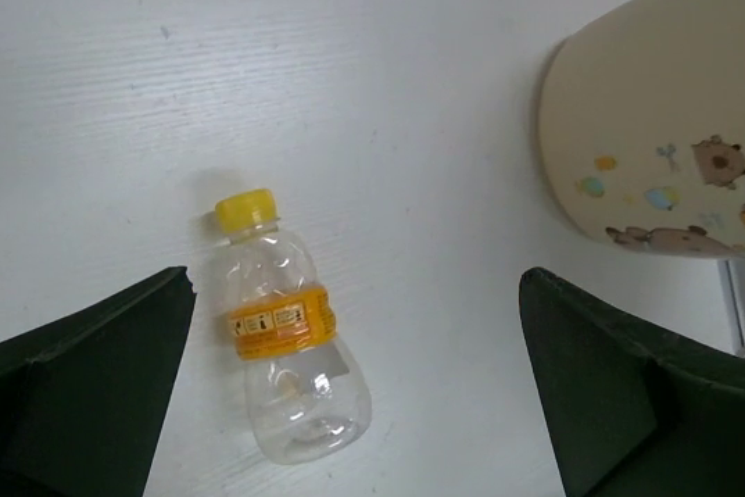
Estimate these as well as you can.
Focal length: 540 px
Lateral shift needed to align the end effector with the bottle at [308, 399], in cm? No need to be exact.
Left: 3 cm

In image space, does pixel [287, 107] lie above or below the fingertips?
Above

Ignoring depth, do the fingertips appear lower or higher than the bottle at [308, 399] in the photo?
Higher

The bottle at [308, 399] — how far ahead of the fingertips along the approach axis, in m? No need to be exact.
0.04 m

